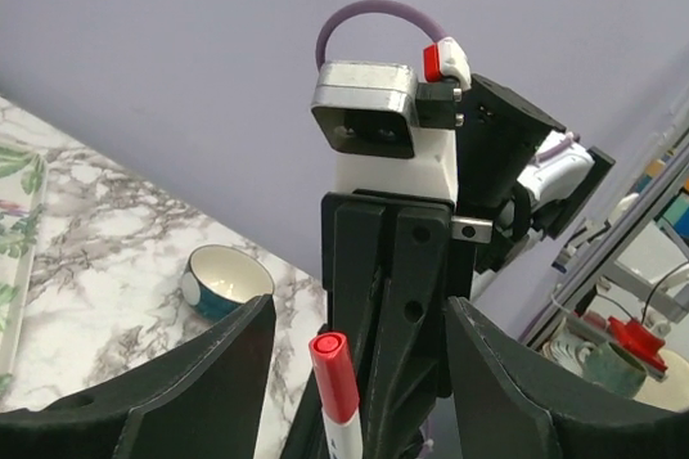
How far away from the fingertips is the red-ended pen located at column 333, row 369?

Roughly 25 mm.

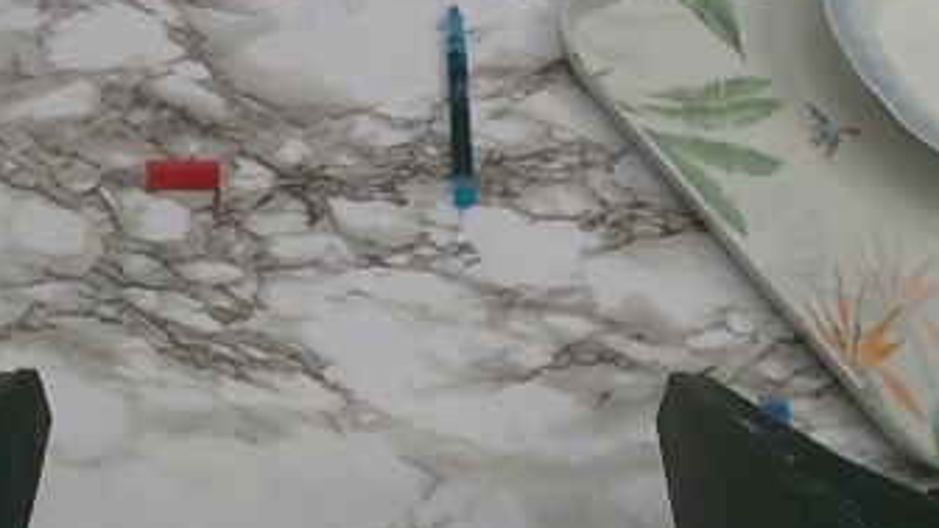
How far away from the fingertips is the red cap located at column 171, row 171?

Roughly 329 mm.

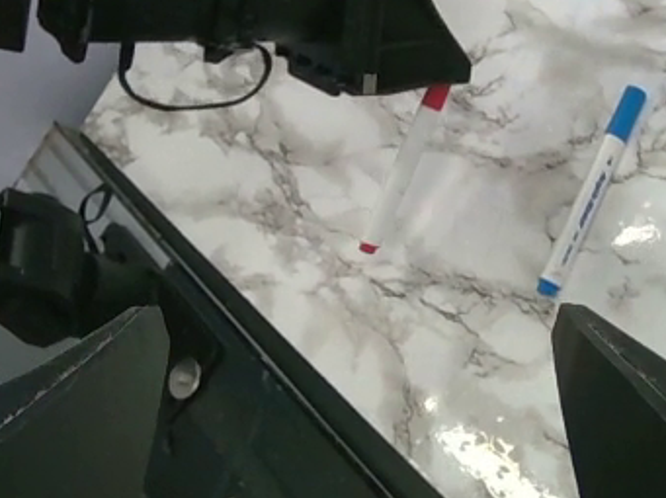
How far away from the fingertips is the red-ended pen located at column 426, row 124?

Roughly 308 mm.

